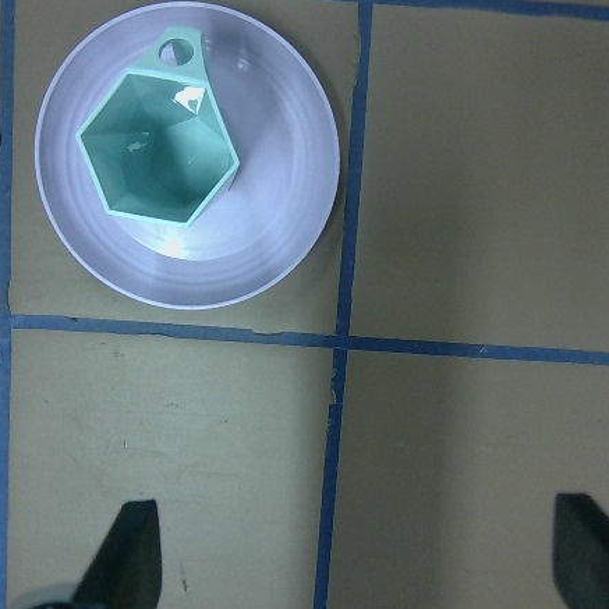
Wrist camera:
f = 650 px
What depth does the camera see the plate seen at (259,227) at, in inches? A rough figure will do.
Close to 18 in.

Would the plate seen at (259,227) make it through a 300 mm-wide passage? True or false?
True.

